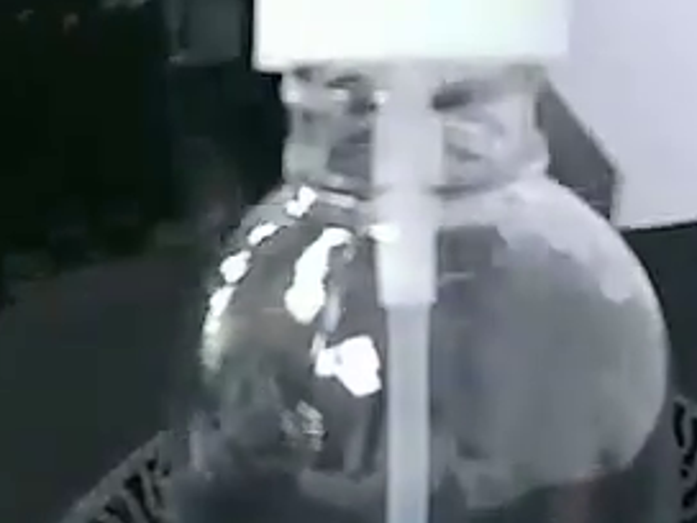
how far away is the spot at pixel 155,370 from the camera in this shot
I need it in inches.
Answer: 16.6 inches
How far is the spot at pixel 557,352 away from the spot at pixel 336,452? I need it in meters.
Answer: 0.020 meters
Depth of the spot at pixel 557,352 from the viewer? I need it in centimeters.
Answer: 9.6 centimeters
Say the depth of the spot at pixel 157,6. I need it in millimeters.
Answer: 1662 millimeters
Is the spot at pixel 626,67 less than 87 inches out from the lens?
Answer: yes
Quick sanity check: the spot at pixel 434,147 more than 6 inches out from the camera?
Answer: no
